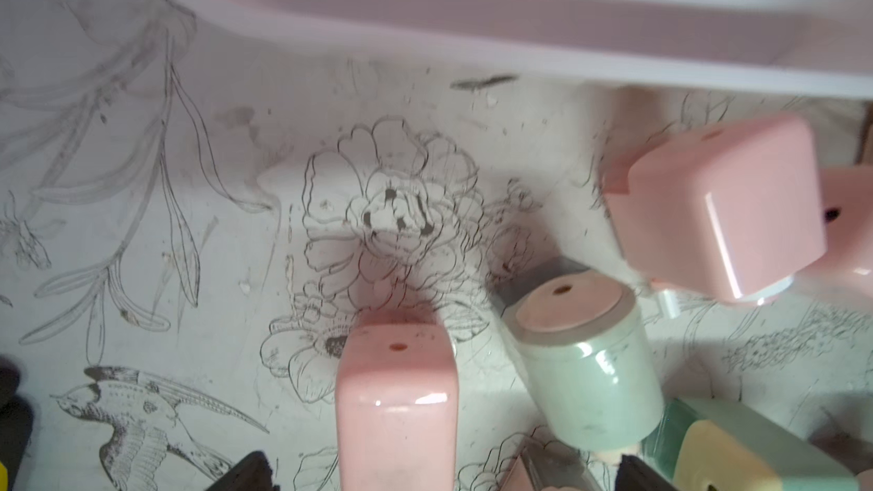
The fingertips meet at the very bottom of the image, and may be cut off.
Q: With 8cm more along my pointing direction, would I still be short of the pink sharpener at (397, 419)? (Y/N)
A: N
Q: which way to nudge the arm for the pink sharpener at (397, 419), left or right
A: left
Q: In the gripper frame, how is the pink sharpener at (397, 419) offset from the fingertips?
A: 2.0cm left, 3.0cm down and 4.4cm forward
